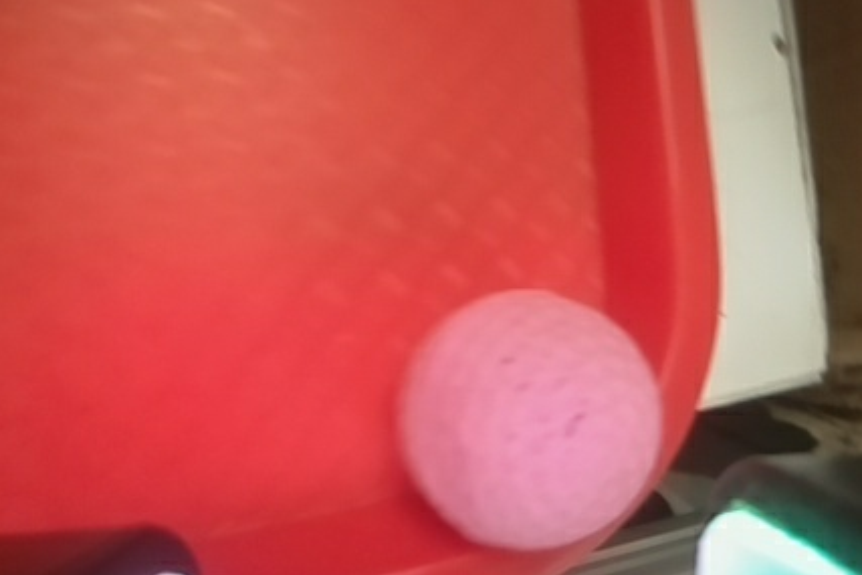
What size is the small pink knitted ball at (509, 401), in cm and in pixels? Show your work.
Real size: about 4.2 cm
Endpoints: (435, 327), (625, 517)
Apparent size = sqrt((625 - 435)^2 + (517 - 327)^2) = 269 px
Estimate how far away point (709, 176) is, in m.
0.127
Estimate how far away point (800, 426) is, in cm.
16.0
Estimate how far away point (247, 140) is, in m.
0.114
